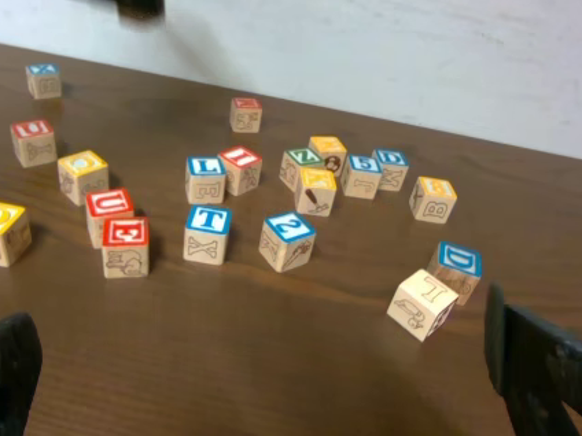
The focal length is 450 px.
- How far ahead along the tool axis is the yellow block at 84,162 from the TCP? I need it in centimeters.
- 26.3cm
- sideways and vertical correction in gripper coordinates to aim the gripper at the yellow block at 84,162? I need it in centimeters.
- left 14.2cm, then down 5.7cm
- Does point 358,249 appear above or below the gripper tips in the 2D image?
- above
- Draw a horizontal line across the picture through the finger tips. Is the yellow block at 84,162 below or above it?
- above
